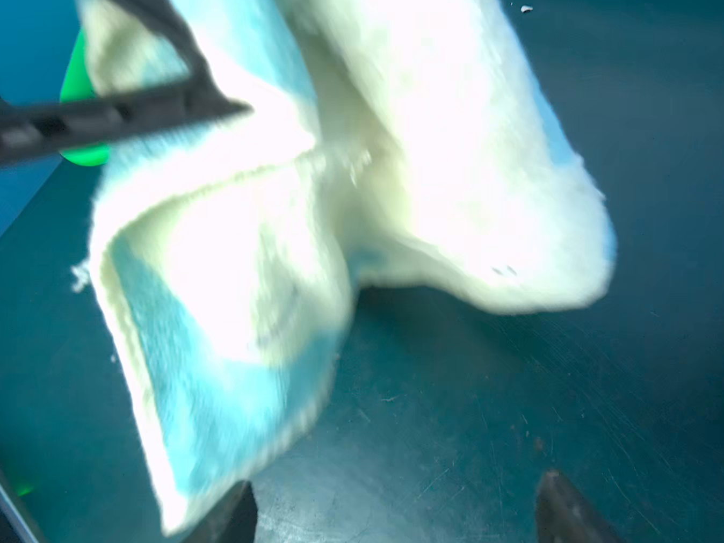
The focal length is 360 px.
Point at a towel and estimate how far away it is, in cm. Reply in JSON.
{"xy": [268, 239], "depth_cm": 12.7}
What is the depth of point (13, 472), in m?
0.35
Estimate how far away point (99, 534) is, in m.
0.31
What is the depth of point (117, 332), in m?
0.12
